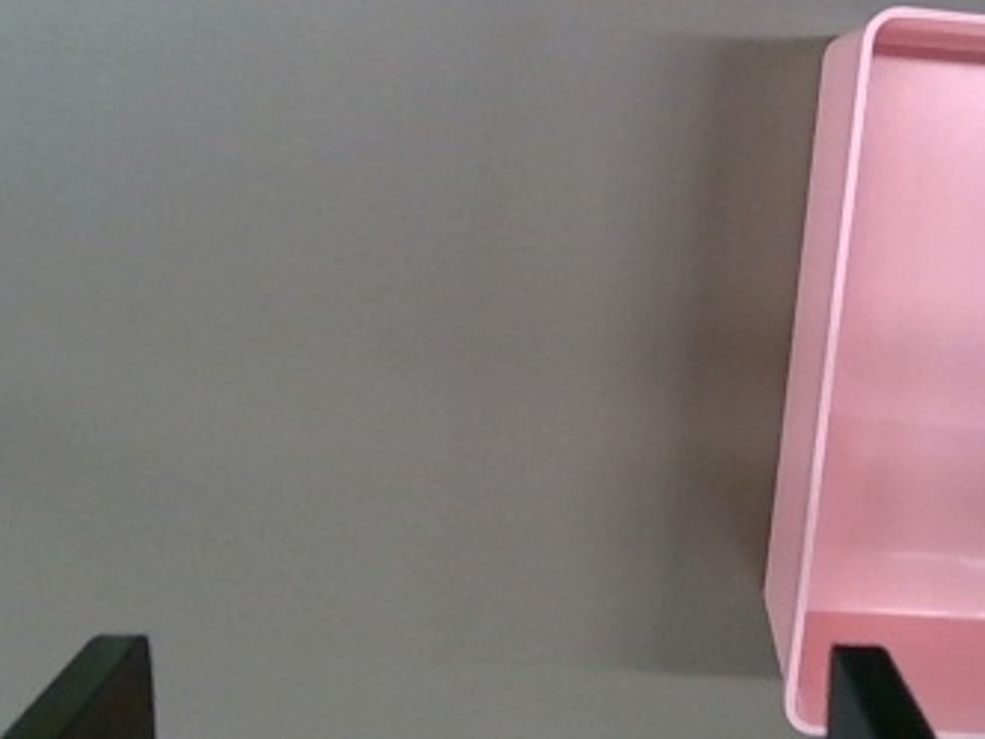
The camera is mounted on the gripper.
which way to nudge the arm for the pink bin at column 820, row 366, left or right right
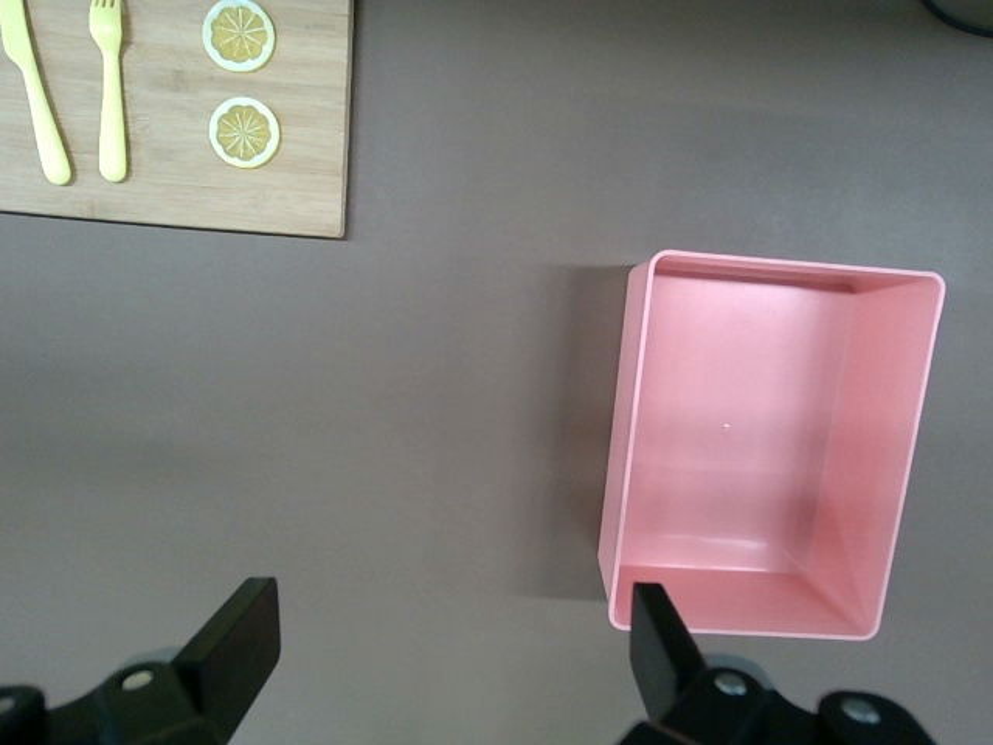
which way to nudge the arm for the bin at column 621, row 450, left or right right
